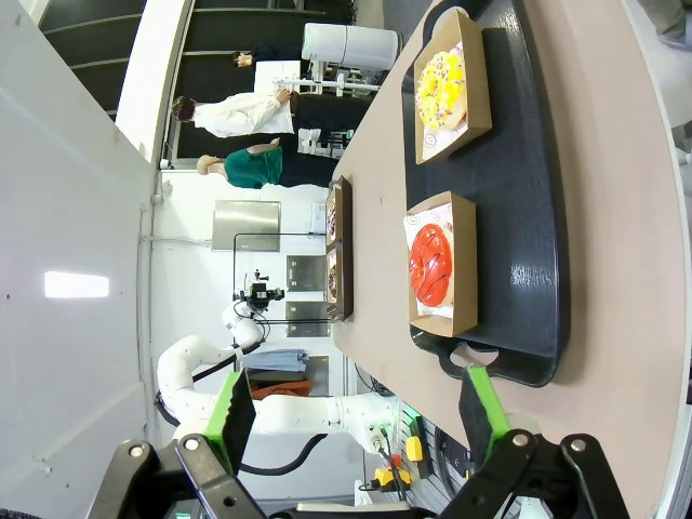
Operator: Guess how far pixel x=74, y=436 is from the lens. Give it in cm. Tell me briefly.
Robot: Pixel x=74, y=436 has a depth from the camera of 208.8 centimeters.
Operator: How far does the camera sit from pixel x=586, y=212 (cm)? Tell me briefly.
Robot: The estimated depth of pixel x=586, y=212 from the camera is 23.7 centimeters.
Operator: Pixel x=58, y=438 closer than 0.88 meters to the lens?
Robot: no
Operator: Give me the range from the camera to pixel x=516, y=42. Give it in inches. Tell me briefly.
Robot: The z-distance from the camera to pixel x=516, y=42 is 11.4 inches.
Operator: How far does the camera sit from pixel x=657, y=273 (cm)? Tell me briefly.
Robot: Pixel x=657, y=273 sits 17.7 centimeters from the camera.
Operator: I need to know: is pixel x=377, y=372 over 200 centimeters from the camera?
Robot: no
